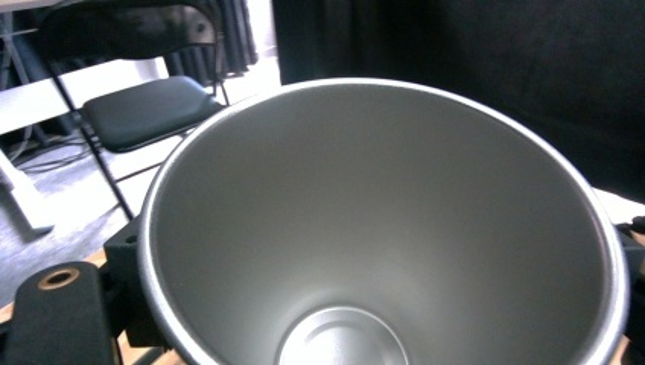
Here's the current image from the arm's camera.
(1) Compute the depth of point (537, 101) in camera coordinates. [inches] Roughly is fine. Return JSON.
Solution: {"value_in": 41}
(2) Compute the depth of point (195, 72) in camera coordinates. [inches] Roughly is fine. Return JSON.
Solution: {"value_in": 82}
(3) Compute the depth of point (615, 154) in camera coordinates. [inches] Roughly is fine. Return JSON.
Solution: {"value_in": 38}
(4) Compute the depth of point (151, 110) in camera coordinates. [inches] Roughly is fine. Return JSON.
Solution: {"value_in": 40}
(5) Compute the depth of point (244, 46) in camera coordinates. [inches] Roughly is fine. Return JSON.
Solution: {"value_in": 87}
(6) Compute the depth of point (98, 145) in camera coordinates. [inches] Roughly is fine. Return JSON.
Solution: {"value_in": 37}
